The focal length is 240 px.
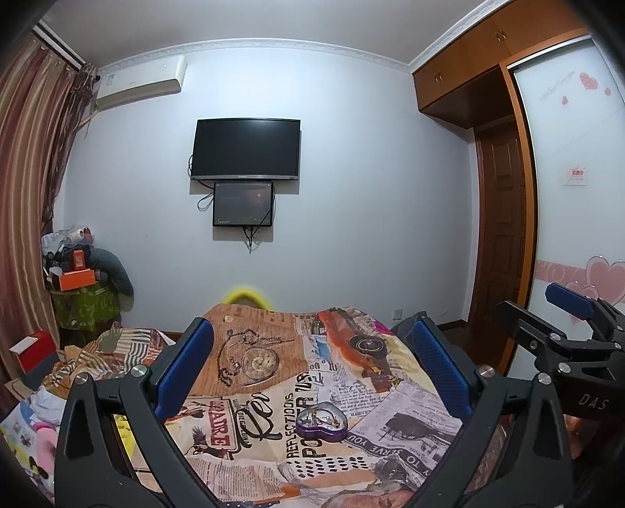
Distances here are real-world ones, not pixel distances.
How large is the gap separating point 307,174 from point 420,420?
1538mm

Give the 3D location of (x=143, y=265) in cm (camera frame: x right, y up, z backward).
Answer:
(-122.1, -10.0, -141.6)

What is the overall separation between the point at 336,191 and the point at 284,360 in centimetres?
124.5

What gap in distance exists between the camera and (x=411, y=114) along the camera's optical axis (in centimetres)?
171.3

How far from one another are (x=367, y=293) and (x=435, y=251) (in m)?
0.727

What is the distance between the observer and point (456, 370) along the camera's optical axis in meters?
0.074

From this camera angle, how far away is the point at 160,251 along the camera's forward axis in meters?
1.440

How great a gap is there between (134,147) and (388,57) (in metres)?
2.243

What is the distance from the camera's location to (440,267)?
1.927 metres

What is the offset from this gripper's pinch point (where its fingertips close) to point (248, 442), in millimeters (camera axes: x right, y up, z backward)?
(-126, -341, -218)

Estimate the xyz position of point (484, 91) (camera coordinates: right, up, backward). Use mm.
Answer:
(1225, 1142, -1083)

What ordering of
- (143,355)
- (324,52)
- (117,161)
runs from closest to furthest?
1. (143,355)
2. (117,161)
3. (324,52)

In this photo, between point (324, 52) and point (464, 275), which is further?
point (464, 275)

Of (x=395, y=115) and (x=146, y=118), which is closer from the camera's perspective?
(x=146, y=118)

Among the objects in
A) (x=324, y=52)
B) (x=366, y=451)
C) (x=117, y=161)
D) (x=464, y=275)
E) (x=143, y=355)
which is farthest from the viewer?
(x=464, y=275)

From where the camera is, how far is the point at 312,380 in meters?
0.563

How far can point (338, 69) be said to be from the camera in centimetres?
155.0

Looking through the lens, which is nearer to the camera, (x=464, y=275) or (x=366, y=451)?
(x=366, y=451)

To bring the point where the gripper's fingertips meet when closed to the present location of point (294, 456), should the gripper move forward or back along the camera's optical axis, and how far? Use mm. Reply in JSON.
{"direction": "forward", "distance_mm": 168}

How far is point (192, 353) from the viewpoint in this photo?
90 millimetres

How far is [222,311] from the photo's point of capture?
0.876m

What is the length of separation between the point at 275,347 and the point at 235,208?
0.982 meters

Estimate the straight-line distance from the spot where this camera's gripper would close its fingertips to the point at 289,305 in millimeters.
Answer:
1598

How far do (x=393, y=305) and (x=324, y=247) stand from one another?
2.541 ft

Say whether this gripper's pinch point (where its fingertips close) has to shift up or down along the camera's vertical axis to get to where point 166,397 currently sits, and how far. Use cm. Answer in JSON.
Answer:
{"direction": "down", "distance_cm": 2.0}

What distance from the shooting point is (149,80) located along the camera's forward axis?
1129 mm

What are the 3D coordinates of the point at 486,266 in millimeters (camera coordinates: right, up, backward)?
(1582, -138, -1775)
